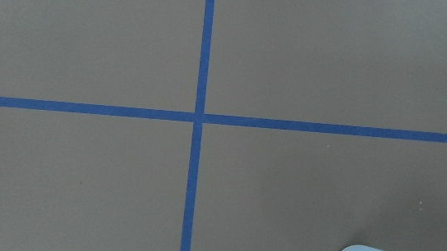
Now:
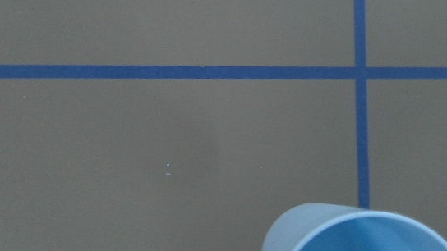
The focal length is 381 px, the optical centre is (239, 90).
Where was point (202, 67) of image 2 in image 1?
[442, 133]
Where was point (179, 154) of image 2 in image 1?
[426, 195]
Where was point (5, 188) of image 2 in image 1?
[311, 207]
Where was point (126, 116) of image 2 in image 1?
[390, 164]
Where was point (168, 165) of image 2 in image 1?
[418, 202]
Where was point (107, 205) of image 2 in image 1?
[377, 227]
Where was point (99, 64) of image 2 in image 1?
[373, 126]
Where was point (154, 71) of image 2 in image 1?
[410, 134]
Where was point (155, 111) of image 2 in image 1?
[410, 162]
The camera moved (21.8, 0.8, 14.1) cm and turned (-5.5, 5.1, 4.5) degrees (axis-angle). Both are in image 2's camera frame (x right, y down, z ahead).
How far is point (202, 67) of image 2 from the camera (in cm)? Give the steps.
In image 1: (442, 133)
Lens distortion: small
Without the rotation = (442, 133) rotated by (5.5, -5.1, -4.5) degrees = (401, 81)
Parallax in x = 401 - 202 = 199 px
Pixels from centre = 401 - 239 = 162 px
Depth = (focal length × move right - pixels from centre × move ahead) / parallax = (381 × 21.8 - 162 × 14.1) / 199 = (8305.8 - 2284.2) / 199 = 6021.6 / 199 = 30.3 cm
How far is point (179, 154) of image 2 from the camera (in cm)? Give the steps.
In image 1: (426, 195)
Lens distortion: small
Without the rotation = (426, 195) rotated by (5.5, -5.1, -4.5) degrees = (388, 141)
Parallax in x = 388 - 179 = 209 px
Pixels from centre = 388 - 239 = 149 px
Depth = (focal length × move right - pixels from centre × move ahead) / parallax = (381 × 21.8 - 149 × 14.1) / 209 = (8305.8 - 2100.9) / 209 = 6204.9 / 209 = 29.7 cm
